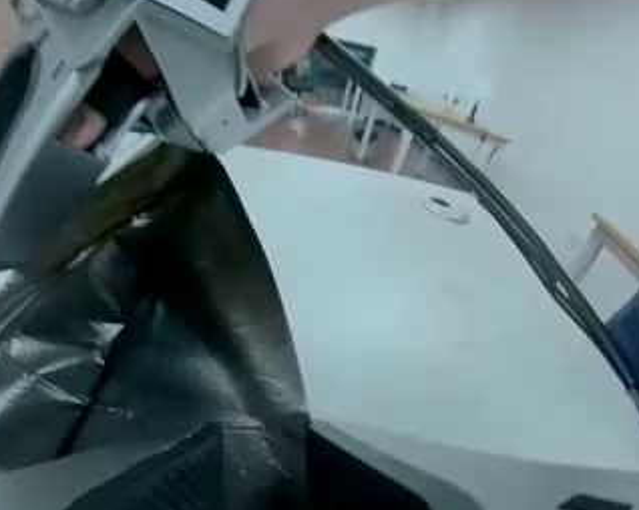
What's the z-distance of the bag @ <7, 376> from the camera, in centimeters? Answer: approximately 9.4 cm
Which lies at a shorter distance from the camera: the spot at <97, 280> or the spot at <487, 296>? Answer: the spot at <97, 280>
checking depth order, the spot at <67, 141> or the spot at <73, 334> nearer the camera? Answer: the spot at <67, 141>
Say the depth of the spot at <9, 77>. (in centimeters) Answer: approximately 8.1 cm
